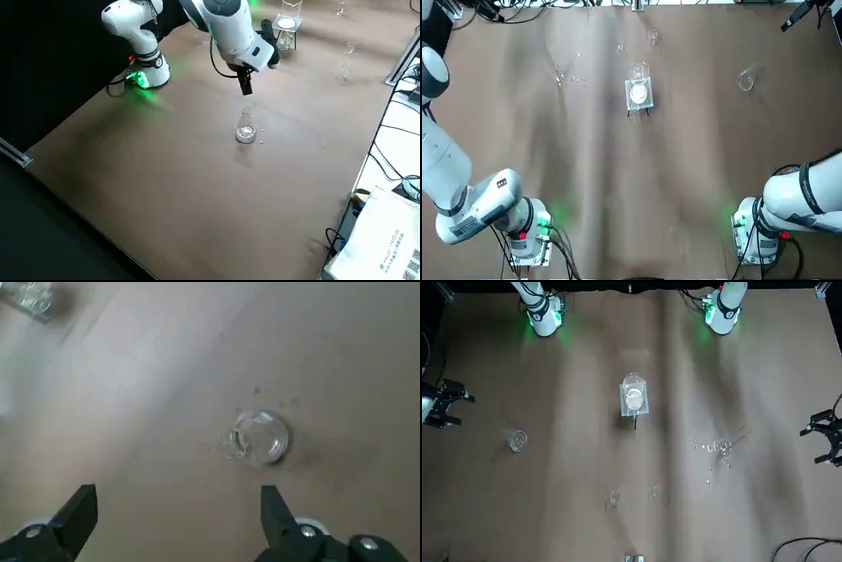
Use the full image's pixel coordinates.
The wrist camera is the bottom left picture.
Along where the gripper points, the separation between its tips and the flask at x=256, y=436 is 28.6 cm.
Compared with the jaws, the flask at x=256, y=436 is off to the right.
